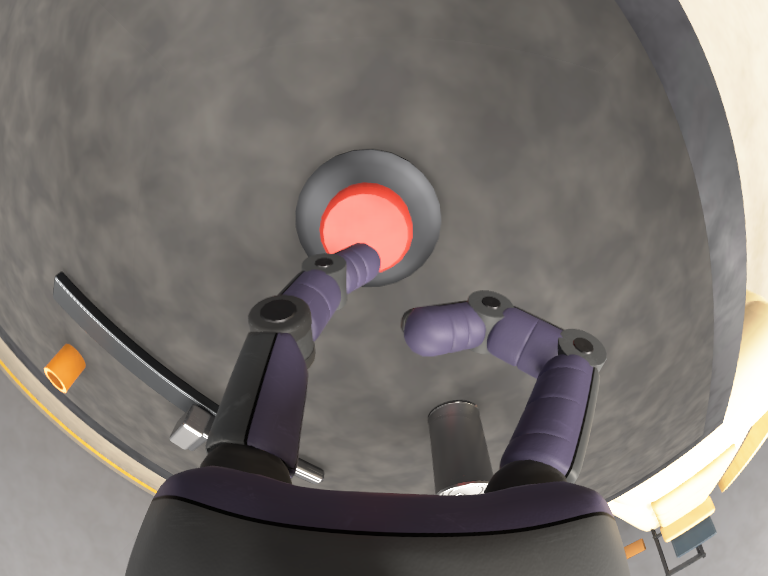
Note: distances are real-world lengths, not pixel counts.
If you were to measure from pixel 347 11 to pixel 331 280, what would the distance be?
15.4cm

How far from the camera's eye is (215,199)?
0.190 m

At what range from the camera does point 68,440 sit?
248.8cm

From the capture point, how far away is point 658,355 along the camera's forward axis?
0.267m

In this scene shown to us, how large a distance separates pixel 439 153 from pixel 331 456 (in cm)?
34.4

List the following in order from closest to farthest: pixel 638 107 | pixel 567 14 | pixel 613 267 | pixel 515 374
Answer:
1. pixel 567 14
2. pixel 638 107
3. pixel 613 267
4. pixel 515 374

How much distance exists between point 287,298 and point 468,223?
0.461 feet

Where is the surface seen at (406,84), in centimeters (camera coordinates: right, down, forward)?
(1.3, -11.5, 15.6)

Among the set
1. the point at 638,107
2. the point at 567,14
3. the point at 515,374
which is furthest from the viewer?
the point at 515,374

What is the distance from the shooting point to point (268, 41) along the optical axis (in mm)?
140

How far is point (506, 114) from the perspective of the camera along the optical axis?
0.532 ft

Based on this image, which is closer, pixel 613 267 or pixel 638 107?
pixel 638 107

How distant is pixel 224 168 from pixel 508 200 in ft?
0.607

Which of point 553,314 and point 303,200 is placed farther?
point 553,314

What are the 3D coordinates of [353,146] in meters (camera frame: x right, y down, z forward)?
(-0.018, -0.083, 0.175)

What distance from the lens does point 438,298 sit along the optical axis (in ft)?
0.750

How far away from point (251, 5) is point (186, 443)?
0.381 m

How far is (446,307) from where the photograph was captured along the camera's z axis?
10.1cm

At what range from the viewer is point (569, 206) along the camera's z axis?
190 mm

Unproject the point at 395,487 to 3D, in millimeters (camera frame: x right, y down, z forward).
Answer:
(16, 283, 393)

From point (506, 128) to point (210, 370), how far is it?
0.320 m

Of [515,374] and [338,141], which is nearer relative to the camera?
[338,141]

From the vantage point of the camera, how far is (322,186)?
7.05 inches
